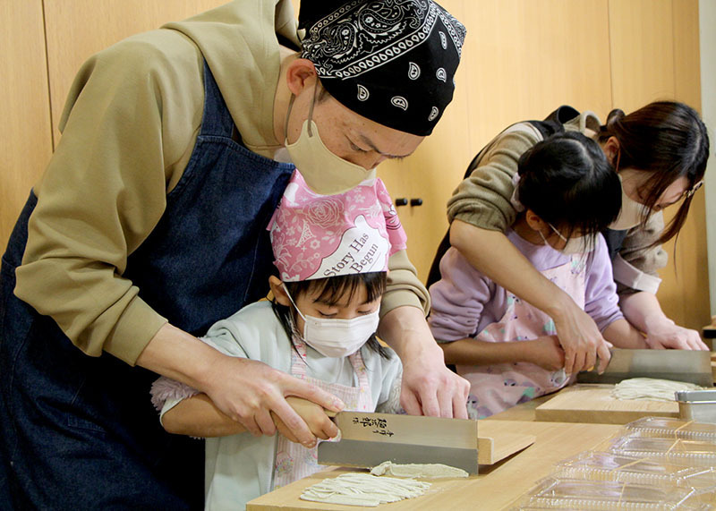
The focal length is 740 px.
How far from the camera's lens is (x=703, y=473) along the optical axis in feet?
3.41

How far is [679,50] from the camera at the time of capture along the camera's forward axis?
17.2 feet

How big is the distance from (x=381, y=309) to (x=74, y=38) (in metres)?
0.84

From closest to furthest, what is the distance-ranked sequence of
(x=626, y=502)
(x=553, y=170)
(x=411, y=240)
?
1. (x=626, y=502)
2. (x=553, y=170)
3. (x=411, y=240)

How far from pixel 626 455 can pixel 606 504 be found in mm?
283

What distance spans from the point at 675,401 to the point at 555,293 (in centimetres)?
37

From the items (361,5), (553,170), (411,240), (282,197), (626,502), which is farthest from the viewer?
(411,240)

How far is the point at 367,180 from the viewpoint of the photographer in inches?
52.4

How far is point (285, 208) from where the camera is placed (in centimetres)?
129

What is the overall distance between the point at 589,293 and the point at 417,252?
814mm

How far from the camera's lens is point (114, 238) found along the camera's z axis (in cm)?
104

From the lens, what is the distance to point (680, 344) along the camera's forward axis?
7.27ft

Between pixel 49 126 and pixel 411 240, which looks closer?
pixel 49 126

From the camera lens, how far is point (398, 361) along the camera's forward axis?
147 centimetres

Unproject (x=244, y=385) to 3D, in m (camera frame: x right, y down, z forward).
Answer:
(-0.16, 0.19, 1.08)

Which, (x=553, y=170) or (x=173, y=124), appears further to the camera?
(x=553, y=170)

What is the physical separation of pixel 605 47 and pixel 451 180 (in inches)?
72.9

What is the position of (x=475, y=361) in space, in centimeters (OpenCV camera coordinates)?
(31, 28, 196)

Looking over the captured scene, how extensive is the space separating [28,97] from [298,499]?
0.97 m

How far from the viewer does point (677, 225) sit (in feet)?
6.86

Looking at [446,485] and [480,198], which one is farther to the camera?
[480,198]

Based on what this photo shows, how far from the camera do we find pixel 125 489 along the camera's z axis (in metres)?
1.16

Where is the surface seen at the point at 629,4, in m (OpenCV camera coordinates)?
(1.70, -1.57, 4.65)
